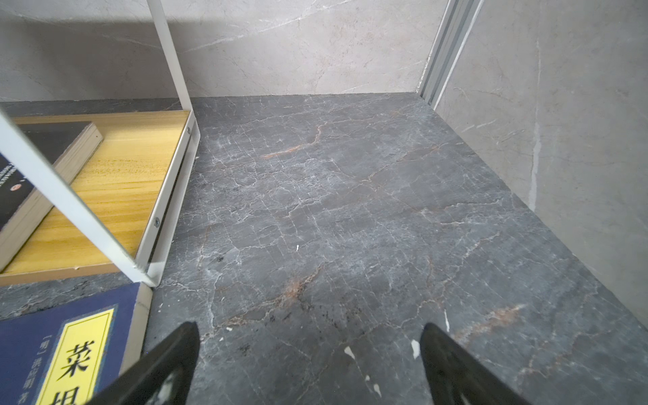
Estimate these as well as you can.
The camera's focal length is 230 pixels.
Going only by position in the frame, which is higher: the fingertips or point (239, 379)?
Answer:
the fingertips
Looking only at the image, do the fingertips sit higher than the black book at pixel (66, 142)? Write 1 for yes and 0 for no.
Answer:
0
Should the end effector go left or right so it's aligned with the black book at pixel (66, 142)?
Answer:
left
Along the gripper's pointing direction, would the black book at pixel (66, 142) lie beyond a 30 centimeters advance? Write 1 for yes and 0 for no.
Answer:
0
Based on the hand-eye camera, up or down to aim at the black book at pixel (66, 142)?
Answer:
up
